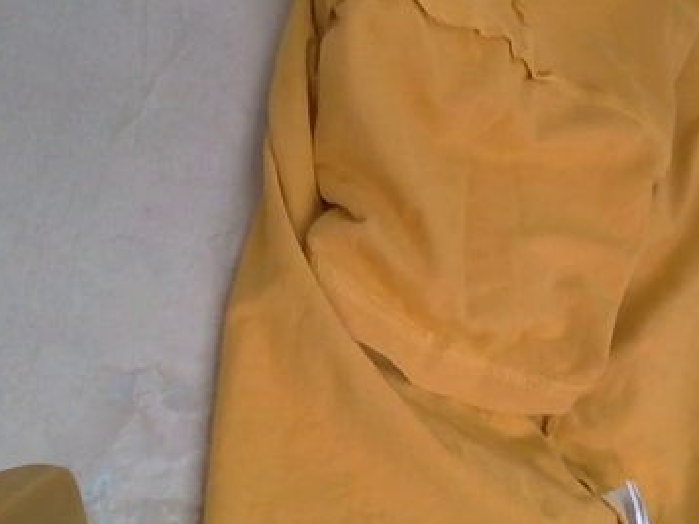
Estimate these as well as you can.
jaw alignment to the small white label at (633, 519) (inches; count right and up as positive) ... (+3, -8)
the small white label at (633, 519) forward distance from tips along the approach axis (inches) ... 7
